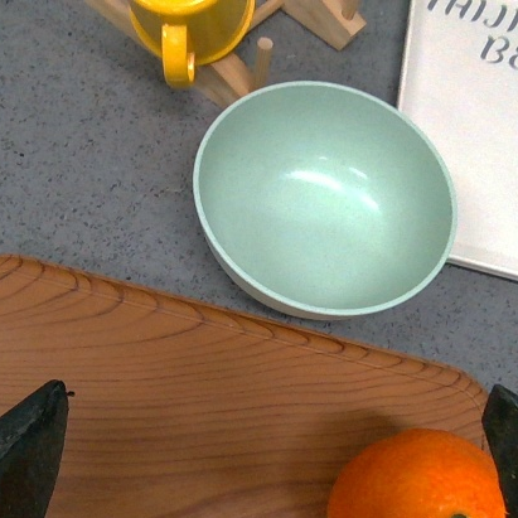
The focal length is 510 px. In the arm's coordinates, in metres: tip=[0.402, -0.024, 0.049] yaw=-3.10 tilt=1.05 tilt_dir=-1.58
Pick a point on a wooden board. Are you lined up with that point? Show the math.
Wooden board: at (218, 421)
Going straight down, the gripper lands at: (209, 514)
Gap right in the picture: about 0.003 m
Gap up in the picture: about 0.042 m
Picture right, in the arm's axes = (cos(yaw), sin(yaw)) = (cos(-3.10), sin(-3.10)) = (-0.999, -0.042)
Picture up, in the arm's axes = (-sin(yaw), cos(yaw)) = (0.042, -0.999)
Move = gap right * picture right + gap up * picture up = 0.003 * (-0.999, -0.042) + 0.042 * (0.042, -0.999) = (-0.001, -0.042) m
Target = tip + move = (0.402, -0.024) + (-0.001, -0.042) = (0.401, -0.066) m
Length of the move = sqrt((-0.001)^2 + (-0.042)^2) = 0.042 m
Lined up (within 0.02 m)? 0.042 >= 0.02, so no
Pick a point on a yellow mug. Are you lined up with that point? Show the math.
Yellow mug: at (190, 32)
Going straight down, the gripper lands at: (209, 514)
Gap right in the picture: about -0.025 m
Gap up in the picture: about 0.220 m
Picture right, in the arm's axes = (cos(yaw), sin(yaw)) = (cos(-3.10), sin(-3.10)) = (-0.999, -0.042)
Picture up, in the arm's axes = (-sin(yaw), cos(yaw)) = (0.042, -0.999)
Move = gap right * picture right + gap up * picture up = -0.025 * (-0.999, -0.042) + 0.220 * (0.042, -0.999) = (0.034, -0.219) m
Target = tip + move = (0.402, -0.024) + (0.034, -0.219) = (0.436, -0.243) m
Length of the move = sqrt(0.034^2 + (-0.219)^2) = 0.222 m
Lined up (within 0.02 m)? 0.222 >= 0.02, so no
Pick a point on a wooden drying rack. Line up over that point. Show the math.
Wooden drying rack: at (335, 22)
Going straight down, the gripper lands at: (209, 514)
Gap right in the picture: about 0.074 m
Gap up in the picture: about 0.315 m
Picture right, in the arm's axes = (cos(yaw), sin(yaw)) = (cos(-3.10), sin(-3.10)) = (-0.999, -0.042)
Picture up, in the arm's axes = (-sin(yaw), cos(yaw)) = (0.042, -0.999)
Move = gap right * picture right + gap up * picture up = 0.074 * (-0.999, -0.042) + 0.315 * (0.042, -0.999) = (-0.061, -0.318) m
Target = tip + move = (0.402, -0.024) + (-0.061, -0.318) = (0.341, -0.342) m
Length of the move = sqrt((-0.061)^2 + (-0.318)^2) = 0.324 m
Already lined up (within 0.02 m)? 0.324 >= 0.02, so no
